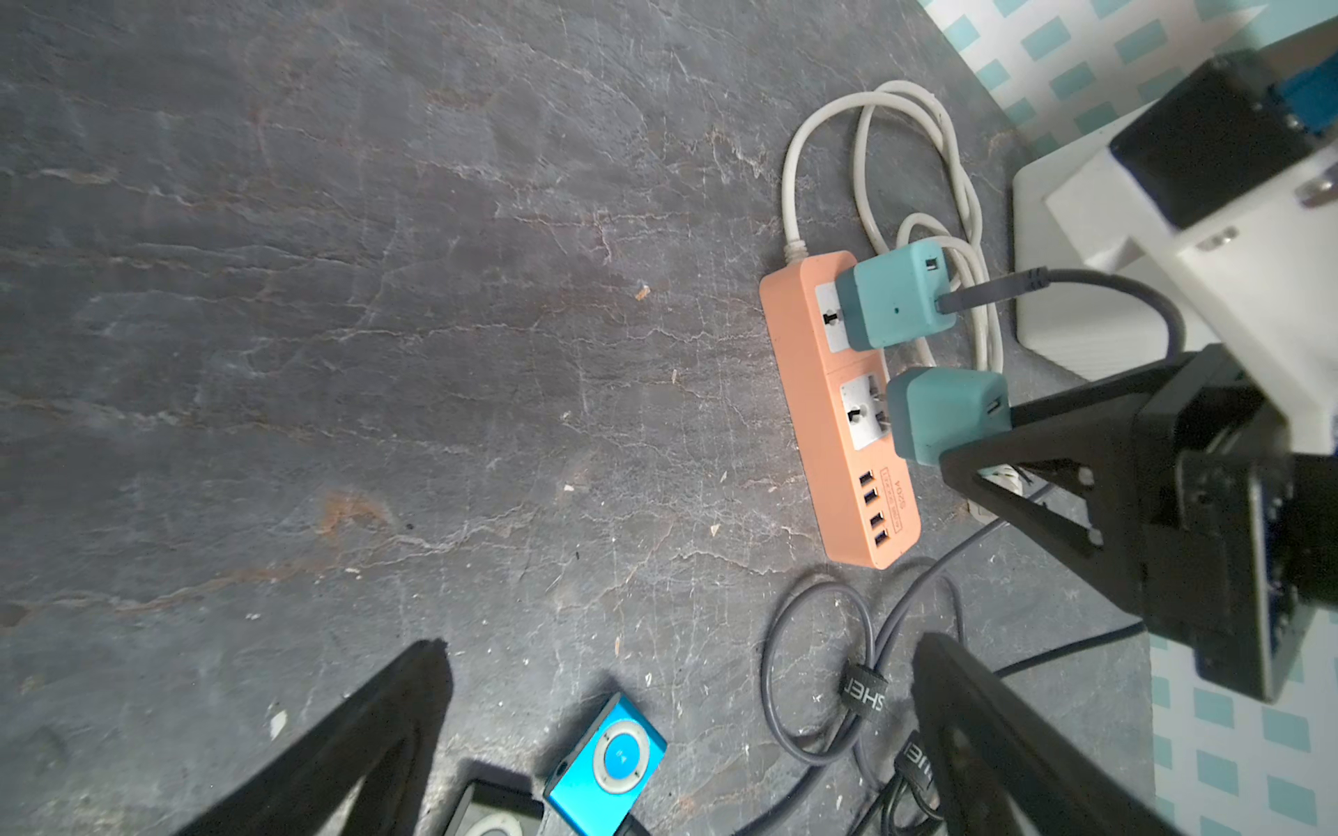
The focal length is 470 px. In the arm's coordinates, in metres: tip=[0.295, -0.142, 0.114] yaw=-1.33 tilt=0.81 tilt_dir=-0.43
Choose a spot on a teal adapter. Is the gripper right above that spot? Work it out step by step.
Teal adapter: pixel (889, 291)
Going straight down, the gripper lands at: (529, 579)
Offset right in the image ≈ 0.148 m
Offset up in the image ≈ 0.117 m
Image right, in the arm's axes = (cos(yaw), sin(yaw)) = (cos(-1.33), sin(-1.33)) = (0.238, -0.971)
Image up, in the arm's axes = (-sin(yaw), cos(yaw)) = (0.971, 0.238)
Move = offset right * image right + offset up * image up = 0.148 * (0.238, -0.971) + 0.117 * (0.971, 0.238) = (0.149, -0.116) m
Target = tip + move = (0.295, -0.142) + (0.149, -0.116) = (0.444, -0.258) m
Distance to move = sqrt(0.149^2 + (-0.116)^2) = 0.189 m
Lined up (within 0.02 m)? 0.189 >= 0.02, so no
